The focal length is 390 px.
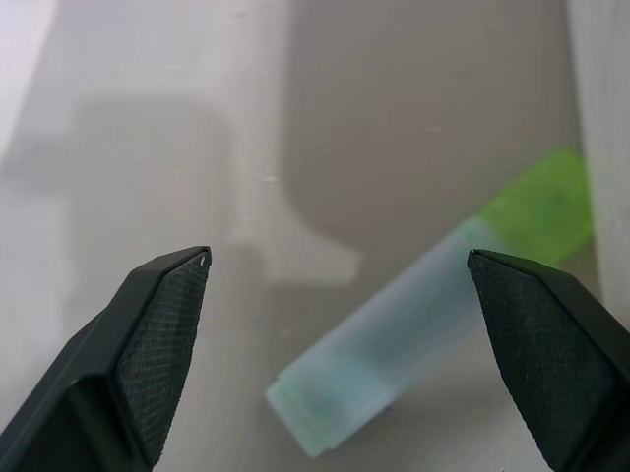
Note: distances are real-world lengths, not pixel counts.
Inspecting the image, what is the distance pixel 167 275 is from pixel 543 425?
0.077 meters

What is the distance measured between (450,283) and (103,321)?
8.0 centimetres

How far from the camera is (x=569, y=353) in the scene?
6.4cm

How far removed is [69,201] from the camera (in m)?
0.134

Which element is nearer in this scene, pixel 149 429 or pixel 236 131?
pixel 149 429

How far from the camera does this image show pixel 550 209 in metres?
0.103

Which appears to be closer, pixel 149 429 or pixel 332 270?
pixel 149 429

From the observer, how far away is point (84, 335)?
64mm

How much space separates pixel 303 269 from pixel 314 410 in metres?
0.039

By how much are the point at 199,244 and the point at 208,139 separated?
3.7 cm

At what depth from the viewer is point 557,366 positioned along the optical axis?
67mm

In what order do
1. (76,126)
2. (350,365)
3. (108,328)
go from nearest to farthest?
1. (108,328)
2. (350,365)
3. (76,126)

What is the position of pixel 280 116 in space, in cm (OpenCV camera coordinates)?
(-1.2, -4.2, 13.3)

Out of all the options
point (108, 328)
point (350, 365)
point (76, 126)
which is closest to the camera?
point (108, 328)

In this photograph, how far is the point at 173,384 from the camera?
0.255 ft

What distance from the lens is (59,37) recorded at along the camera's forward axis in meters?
0.152

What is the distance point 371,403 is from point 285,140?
8.5 cm

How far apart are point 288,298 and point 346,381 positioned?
0.029m

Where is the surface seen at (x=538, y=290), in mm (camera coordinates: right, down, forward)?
(42, 10, 72)

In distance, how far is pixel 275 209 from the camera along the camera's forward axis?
125 millimetres

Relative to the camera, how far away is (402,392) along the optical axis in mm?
100

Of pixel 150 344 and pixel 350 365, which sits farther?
pixel 350 365

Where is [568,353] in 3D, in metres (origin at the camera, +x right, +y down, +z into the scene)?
(0.043, 0.020, 0.065)
